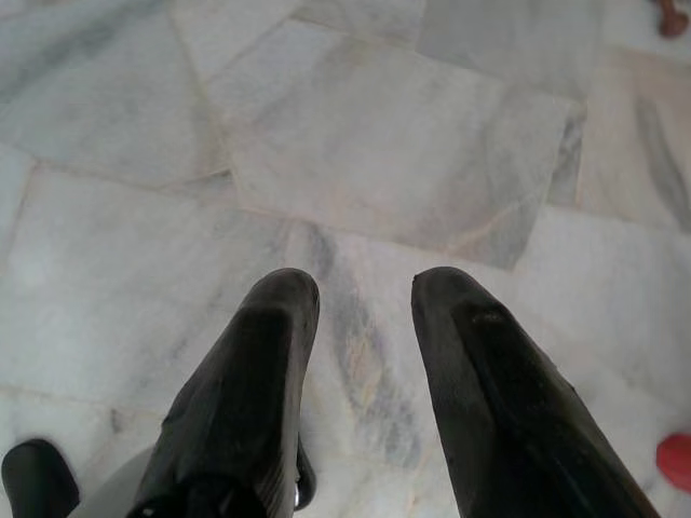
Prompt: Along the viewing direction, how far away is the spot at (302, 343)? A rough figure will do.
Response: 8 cm

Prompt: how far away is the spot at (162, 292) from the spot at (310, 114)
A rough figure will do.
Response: 35 cm

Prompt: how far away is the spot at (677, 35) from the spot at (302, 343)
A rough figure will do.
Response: 108 cm

